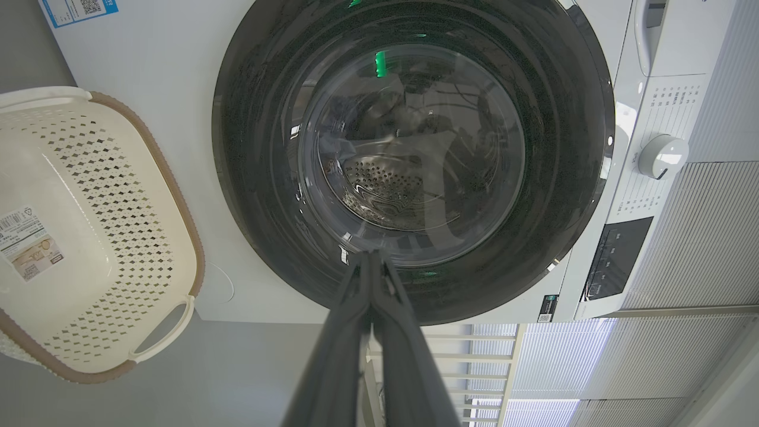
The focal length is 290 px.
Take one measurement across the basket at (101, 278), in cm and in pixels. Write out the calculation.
Physical span ≈ 29.6 cm
Endpoints: (101, 95), (101, 381)
Span in pixels = 381 − 95 = 286 px
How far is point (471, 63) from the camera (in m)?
0.311
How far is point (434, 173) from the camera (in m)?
0.384
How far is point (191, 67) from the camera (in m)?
0.330
